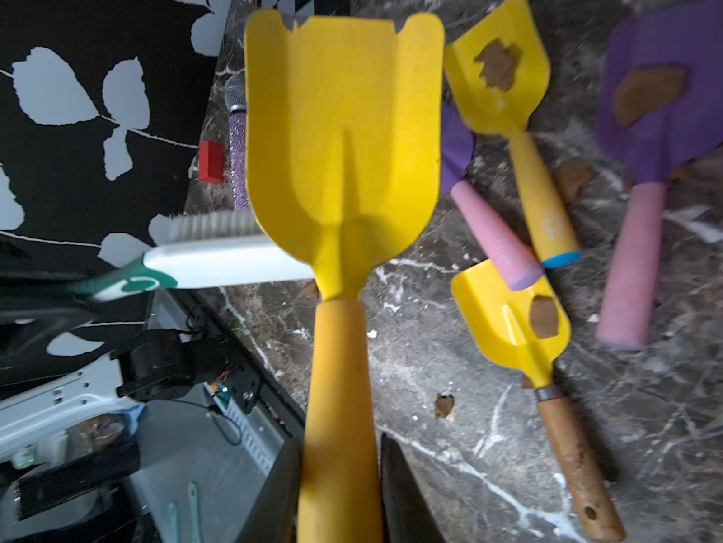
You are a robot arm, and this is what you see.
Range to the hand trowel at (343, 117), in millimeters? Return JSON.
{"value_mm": 107}
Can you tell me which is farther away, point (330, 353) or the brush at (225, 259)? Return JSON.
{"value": "brush at (225, 259)"}
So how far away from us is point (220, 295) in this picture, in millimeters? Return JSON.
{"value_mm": 508}
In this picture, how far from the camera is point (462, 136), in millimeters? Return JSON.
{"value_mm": 290}
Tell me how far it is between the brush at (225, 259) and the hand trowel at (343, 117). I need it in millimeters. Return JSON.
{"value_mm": 82}
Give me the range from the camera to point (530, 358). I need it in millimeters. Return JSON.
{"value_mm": 254}
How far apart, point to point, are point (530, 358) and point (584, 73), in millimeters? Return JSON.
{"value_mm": 208}
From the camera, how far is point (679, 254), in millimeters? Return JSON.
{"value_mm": 219}
